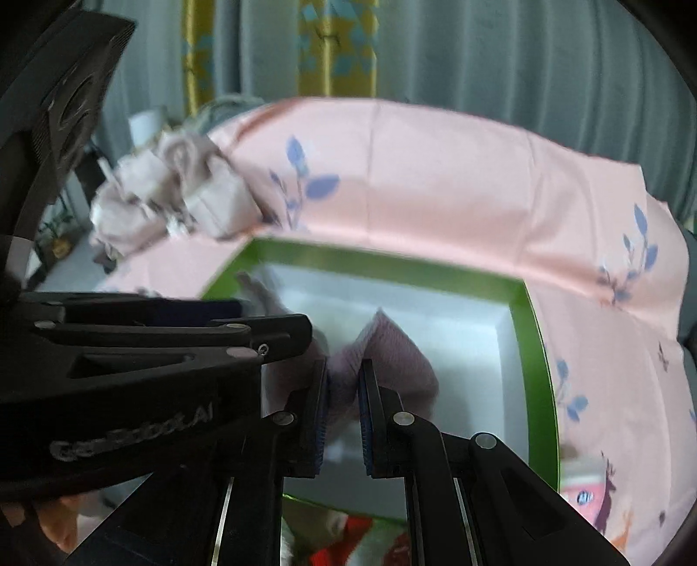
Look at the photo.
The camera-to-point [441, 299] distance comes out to 24 cm.
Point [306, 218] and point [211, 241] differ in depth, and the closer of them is point [211, 241].
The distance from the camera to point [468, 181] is 32 cm.
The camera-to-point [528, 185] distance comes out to 29 cm.
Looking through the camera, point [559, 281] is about 32 cm away.
